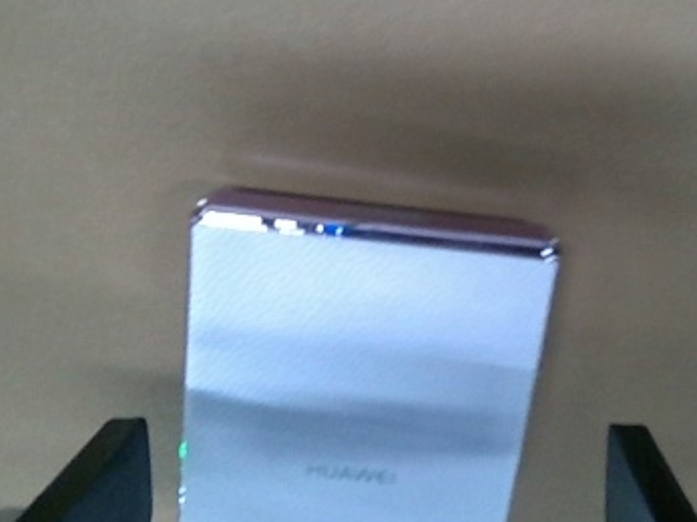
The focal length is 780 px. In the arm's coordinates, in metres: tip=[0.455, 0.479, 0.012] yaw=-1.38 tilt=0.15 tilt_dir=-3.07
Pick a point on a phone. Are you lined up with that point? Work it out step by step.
Phone: at (366, 338)
Spot straight below the gripper: (386, 436)
Error right in the picture ~ -0.004 m
Error up in the picture ~ 0.023 m
Picture right, in the arm's axes = (cos(yaw), sin(yaw)) = (cos(-1.38), sin(-1.38)) = (0.190, -0.982)
Picture up, in the arm's axes = (-sin(yaw), cos(yaw)) = (0.982, 0.190)
Move = error right * picture right + error up * picture up = -0.004 * (0.190, -0.982) + 0.023 * (0.982, 0.190) = (0.022, 0.008) m
Target = tip + move = (0.455, 0.479) + (0.022, 0.008) = (0.477, 0.487) m
Length of the move = sqrt(0.022**2 + 0.008**2) = 0.023 m
Lined up (within 0.02 m)? 0.023 >= 0.02, so no
